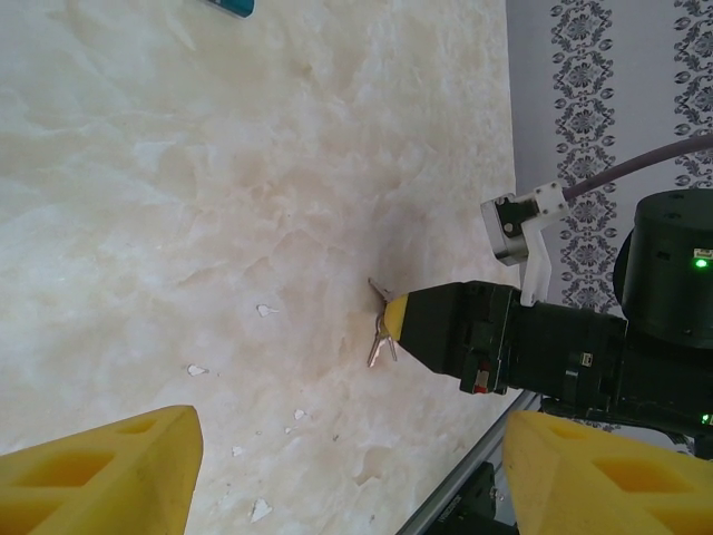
Point [48, 376] has a depth from the camera of 0.171 m.
Looking through the camera, point [260, 488] is about 0.252 m away.
Point [159, 225] is at a depth of 0.206 m.
Between point [344, 252] and point [260, 488], the distance is 0.158 m.
Comparing point [344, 252] with point [144, 123], the object at greater depth is point [344, 252].
The camera is separated from point [120, 288] by 0.192 m.
The Euclidean distance from point [159, 225] to point [333, 42] measures 0.183 m.
The image puts point [333, 42] at a depth of 0.300 m.
